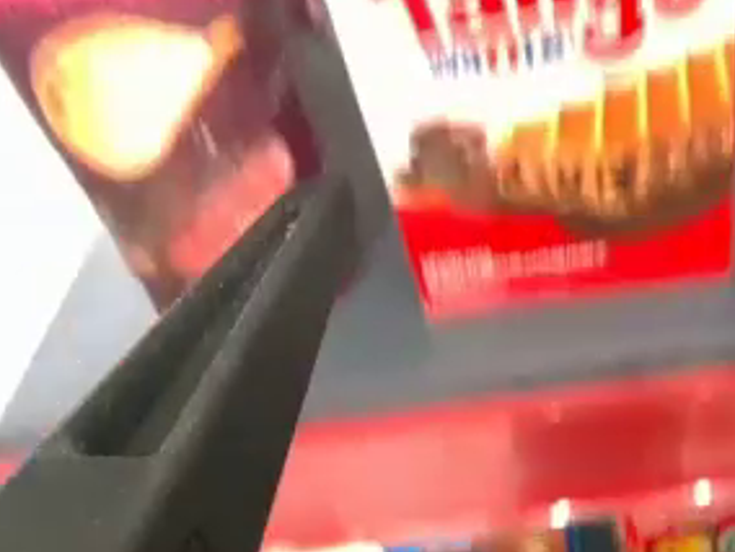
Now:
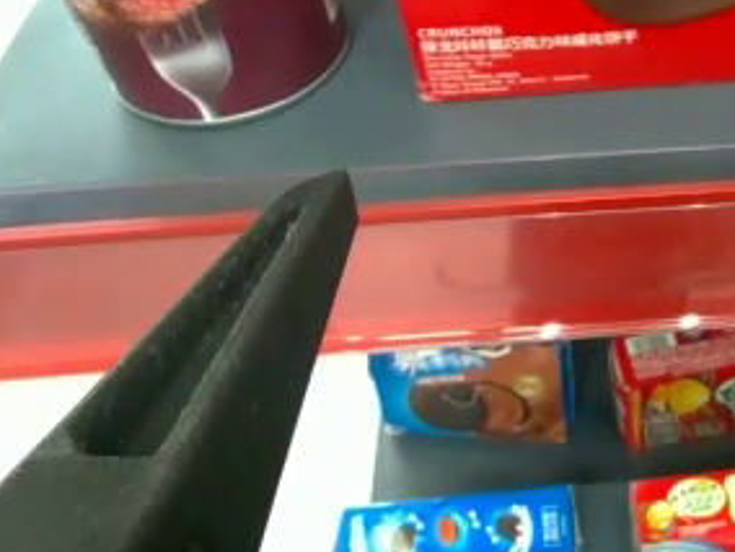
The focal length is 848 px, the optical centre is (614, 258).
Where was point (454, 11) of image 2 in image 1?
[450, 239]
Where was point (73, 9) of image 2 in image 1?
[131, 266]
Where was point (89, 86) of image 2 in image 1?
[144, 318]
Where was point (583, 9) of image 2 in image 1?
[558, 229]
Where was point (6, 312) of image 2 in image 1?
hidden
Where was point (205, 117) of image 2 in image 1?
hidden
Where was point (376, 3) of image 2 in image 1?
[384, 227]
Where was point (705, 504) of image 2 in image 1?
out of view
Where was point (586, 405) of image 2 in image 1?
out of view
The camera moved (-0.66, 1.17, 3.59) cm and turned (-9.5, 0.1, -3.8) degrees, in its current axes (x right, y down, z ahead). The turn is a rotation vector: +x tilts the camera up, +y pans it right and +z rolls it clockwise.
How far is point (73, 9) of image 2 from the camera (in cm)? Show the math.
Same point in image 1: (131, 266)
Lens distortion: too large to triangulate
Estimated depth ≈ 20.2 cm
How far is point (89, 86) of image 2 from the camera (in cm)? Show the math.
Same point in image 1: (144, 318)
Lens distortion: small
Corrected for the turn = (144, 318) rotated by (9.5, -0.1, 3.8) degrees = (141, 146)
Parallax in y = 146 - 86 = 60 px
Pixels from centre = 146 - 258 = -112 px
Depth = (focal length * move down - pixels from centre * move ahead) / parallax = (848 * 1.17 - (-112) * 3.59) / 60 = (992.16 - (-402.08)) / 60 = 1394.24 / 60 = 23.2 cm
